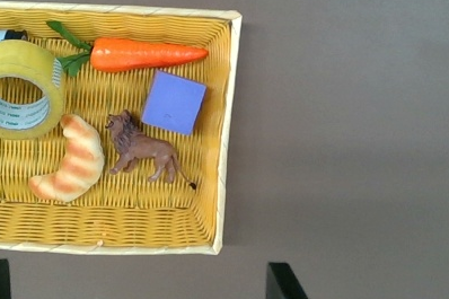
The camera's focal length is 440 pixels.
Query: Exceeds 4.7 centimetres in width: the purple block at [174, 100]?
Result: yes
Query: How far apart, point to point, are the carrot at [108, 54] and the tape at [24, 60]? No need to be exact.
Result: Straight line: 10 centimetres.
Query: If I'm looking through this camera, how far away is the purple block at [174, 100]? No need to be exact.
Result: It's 51 centimetres away.
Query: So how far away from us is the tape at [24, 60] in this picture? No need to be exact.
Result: It's about 47 centimetres away.
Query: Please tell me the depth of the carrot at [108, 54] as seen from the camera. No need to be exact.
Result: It's about 52 centimetres away.
